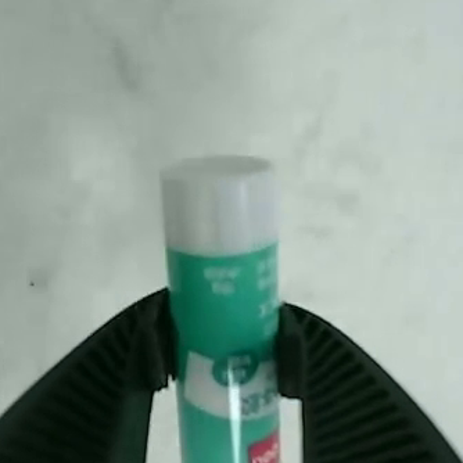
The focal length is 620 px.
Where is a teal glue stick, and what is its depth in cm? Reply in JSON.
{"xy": [221, 228], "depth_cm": 11.6}
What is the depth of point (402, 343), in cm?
20.2
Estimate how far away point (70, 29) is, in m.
0.157
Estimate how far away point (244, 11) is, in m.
0.164
